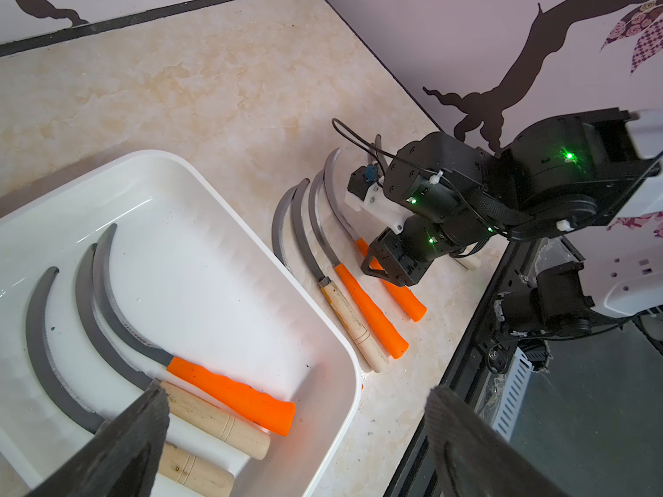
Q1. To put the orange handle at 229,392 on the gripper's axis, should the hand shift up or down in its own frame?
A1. down

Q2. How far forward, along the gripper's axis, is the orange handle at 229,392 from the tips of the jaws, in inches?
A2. approx. 5.9 inches

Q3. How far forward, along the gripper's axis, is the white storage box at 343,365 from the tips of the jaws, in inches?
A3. approx. 6.8 inches

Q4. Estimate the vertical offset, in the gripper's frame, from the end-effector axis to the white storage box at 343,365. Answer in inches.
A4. 7.1 inches down

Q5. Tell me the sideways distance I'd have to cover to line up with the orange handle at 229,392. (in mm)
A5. 68 millimeters to the left

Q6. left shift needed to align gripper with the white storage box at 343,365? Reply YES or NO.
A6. NO

